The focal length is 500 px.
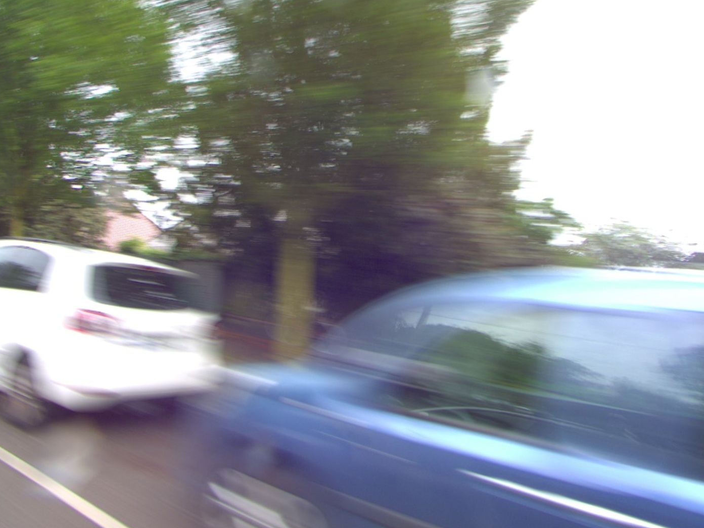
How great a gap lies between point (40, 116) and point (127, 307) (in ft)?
22.7

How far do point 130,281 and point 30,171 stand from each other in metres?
7.99

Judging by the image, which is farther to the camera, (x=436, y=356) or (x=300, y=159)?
(x=300, y=159)

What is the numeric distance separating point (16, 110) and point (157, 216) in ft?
12.2

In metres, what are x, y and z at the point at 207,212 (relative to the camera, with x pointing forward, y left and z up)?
(11.18, 3.20, 1.09)

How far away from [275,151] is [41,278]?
2.71 m

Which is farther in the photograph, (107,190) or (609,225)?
(609,225)

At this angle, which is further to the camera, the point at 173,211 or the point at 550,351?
the point at 173,211

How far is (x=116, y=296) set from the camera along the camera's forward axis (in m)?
4.35

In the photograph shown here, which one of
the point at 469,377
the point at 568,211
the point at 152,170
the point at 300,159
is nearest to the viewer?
the point at 469,377

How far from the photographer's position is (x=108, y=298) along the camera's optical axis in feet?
14.2

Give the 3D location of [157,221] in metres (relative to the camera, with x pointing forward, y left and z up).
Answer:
(12.35, 4.76, 0.99)

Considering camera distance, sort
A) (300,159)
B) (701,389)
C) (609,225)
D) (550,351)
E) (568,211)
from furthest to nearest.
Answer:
(609,225) > (568,211) > (300,159) > (550,351) > (701,389)

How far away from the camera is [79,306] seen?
13.8ft

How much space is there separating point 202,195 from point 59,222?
31.7 feet

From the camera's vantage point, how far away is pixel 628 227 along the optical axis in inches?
1158

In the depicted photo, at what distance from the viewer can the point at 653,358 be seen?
1779 millimetres

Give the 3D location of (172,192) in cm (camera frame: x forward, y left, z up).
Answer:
(1229, 437, 166)

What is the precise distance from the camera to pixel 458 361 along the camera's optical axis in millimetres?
3595

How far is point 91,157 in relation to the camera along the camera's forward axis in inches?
394

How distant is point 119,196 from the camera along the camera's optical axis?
38.0 ft

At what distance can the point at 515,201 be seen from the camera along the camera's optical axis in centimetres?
1010

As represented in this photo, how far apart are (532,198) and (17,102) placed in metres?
9.00
